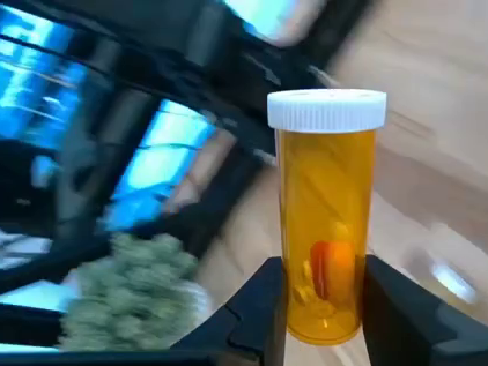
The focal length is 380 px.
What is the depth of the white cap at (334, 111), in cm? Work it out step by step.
True size ≈ 2.7 cm
Edge pixels: (267, 111), (386, 111)
Size in the image = 386 − 267 = 119 px
Depth = focal length × true size ÷ size in the image = 380 × 2.7 ÷ 119 = 8.6 cm
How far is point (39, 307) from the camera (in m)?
0.42
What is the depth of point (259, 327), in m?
0.07
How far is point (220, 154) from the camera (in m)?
0.51
